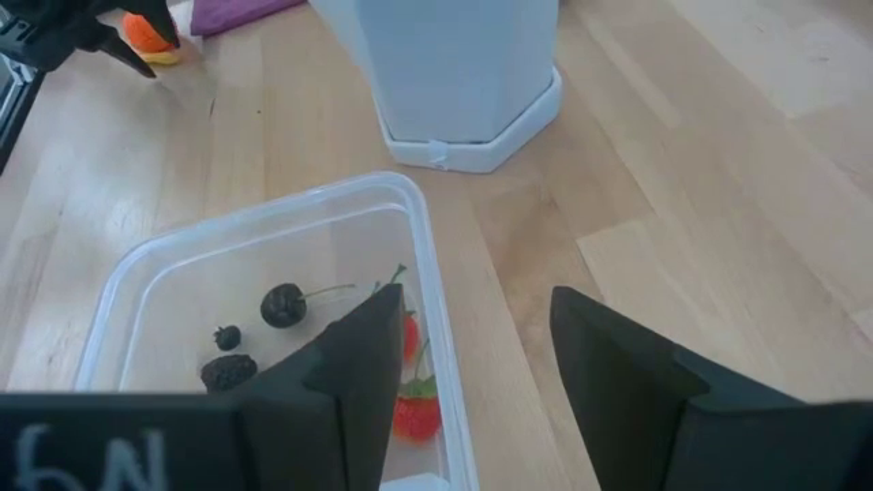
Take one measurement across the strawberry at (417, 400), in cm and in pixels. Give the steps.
True size ≈ 4.0 cm
Opposite edges: (417, 355), (417, 442)
Size in the image = 442 − 355 = 87 px
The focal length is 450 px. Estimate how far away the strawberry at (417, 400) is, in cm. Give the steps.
Depth = focal length × true size ÷ size in the image = 450 × 4.0 ÷ 87 = 20.7 cm
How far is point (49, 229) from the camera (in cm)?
36.4
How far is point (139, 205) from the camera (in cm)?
35.3
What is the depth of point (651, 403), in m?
0.067
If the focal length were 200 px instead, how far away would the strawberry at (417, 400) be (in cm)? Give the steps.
Depth = focal length × true size ÷ size in the image = 200 × 4.0 ÷ 87 = 9.2 cm
